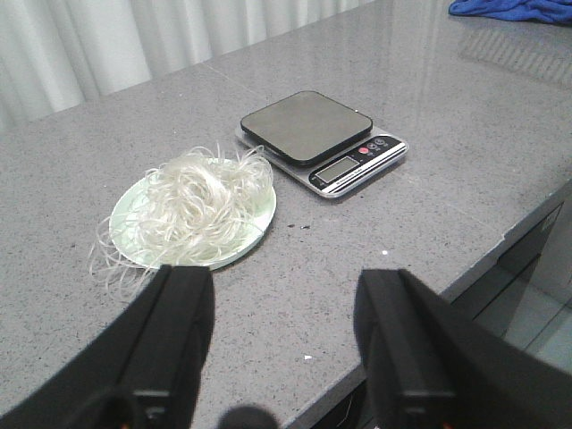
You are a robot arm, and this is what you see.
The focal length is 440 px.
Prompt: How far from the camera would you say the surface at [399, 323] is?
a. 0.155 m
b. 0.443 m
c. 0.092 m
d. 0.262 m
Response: c

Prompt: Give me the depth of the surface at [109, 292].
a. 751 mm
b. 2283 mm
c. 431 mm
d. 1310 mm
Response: c

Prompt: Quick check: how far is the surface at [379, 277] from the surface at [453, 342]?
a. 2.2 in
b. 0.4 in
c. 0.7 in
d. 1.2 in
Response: d

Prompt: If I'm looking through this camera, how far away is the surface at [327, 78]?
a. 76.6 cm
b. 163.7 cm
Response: a

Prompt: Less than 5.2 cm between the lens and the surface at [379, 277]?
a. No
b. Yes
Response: a

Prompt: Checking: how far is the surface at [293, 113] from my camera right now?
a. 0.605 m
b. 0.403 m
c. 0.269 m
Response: a

